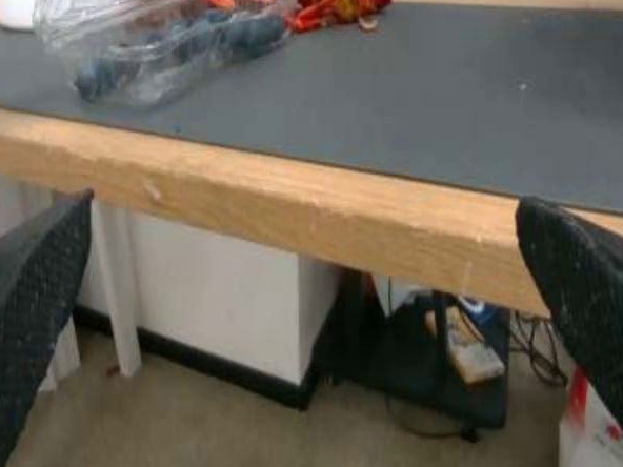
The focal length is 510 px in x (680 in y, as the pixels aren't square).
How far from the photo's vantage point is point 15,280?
80 mm

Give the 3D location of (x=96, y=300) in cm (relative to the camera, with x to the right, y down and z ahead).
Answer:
(-60.8, 14.3, 139.2)

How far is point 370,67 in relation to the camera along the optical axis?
0.386m

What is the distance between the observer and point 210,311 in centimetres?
124.3

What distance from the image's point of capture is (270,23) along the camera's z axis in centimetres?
41.9

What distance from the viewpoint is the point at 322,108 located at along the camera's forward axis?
0.318m

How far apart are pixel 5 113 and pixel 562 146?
341mm

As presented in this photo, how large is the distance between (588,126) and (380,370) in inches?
38.53

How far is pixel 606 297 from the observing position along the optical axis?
0.096 m

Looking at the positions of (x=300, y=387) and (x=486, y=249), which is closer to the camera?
(x=486, y=249)

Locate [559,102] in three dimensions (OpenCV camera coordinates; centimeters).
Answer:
(14.9, -6.0, 32.2)

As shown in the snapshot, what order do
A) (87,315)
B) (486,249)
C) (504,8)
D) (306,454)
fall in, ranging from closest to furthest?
(486,249) < (504,8) < (306,454) < (87,315)

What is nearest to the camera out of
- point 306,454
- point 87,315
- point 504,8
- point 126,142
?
point 126,142

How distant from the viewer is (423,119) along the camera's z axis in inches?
11.93

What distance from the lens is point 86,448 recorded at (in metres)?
1.128

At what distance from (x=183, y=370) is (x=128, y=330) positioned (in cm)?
16.0

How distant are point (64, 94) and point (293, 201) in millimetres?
217

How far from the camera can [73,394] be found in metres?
1.239

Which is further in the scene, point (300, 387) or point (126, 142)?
point (300, 387)

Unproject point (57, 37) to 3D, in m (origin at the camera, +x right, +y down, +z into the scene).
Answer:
(-0.156, -0.090, 0.293)

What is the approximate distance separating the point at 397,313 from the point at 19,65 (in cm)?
110.4

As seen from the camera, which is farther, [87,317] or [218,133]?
[87,317]

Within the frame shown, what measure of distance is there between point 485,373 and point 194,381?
68.8cm
